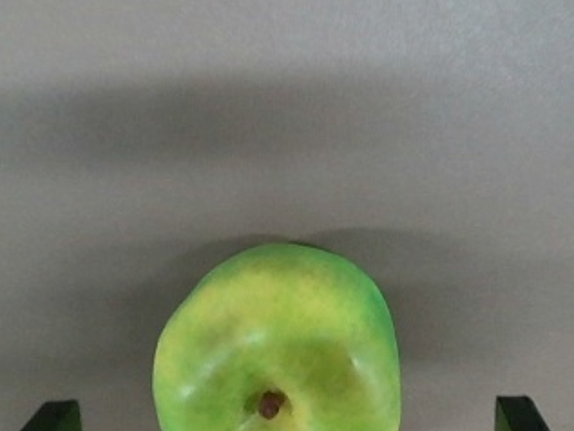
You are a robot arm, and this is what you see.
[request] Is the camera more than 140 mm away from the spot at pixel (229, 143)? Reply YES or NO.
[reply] YES.
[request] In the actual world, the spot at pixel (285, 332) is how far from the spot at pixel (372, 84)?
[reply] 96 mm.
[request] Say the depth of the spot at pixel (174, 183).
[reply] 261 mm.
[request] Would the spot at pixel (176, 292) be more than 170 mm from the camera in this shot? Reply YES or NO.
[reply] YES.
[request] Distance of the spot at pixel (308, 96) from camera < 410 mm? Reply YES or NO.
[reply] YES.
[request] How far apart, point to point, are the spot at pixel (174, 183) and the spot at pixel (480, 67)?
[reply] 119 mm.
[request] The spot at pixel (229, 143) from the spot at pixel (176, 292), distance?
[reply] 60 mm.
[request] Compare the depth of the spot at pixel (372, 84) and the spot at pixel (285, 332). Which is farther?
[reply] The spot at pixel (372, 84).
